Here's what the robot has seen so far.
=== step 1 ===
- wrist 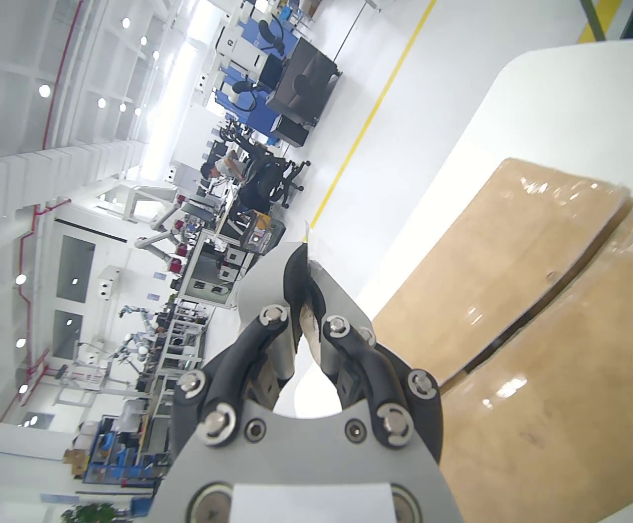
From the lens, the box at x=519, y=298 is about 0.19 m away.
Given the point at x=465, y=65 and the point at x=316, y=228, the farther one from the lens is the point at x=316, y=228.
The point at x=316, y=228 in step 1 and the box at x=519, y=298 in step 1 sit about 2.10 m from each other.
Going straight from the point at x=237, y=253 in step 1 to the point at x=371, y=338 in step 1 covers 3.44 m.
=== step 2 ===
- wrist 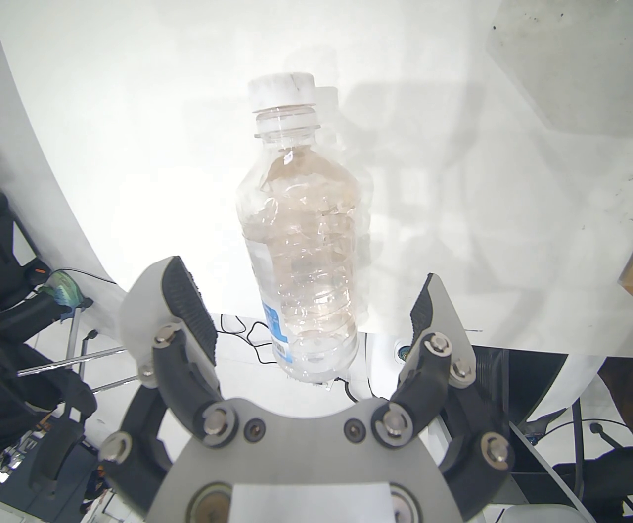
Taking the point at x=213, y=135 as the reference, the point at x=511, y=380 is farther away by 0.46 m.
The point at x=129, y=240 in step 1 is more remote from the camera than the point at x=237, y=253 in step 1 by 2.36 m.
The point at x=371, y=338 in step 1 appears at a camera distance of 0.09 m.
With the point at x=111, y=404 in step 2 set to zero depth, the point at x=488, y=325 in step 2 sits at -1.98 m.
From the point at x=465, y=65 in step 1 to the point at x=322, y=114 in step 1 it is 2.19 m.
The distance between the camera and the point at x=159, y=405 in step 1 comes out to 4.05 m.
